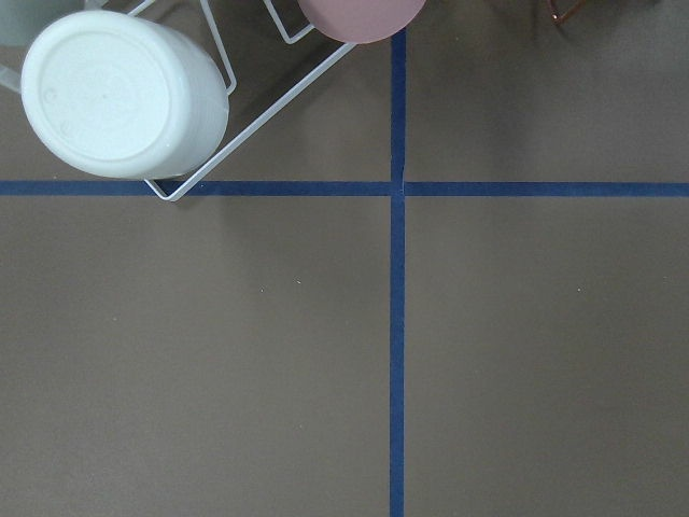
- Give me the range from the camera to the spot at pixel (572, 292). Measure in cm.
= 34.3
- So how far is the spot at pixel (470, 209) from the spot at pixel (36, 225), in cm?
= 29.4
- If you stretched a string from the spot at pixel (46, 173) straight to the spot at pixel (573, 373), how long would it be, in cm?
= 38.3
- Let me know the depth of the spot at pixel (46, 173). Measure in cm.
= 33.6
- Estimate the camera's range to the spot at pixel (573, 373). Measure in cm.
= 34.6
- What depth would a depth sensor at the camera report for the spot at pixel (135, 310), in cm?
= 34.2
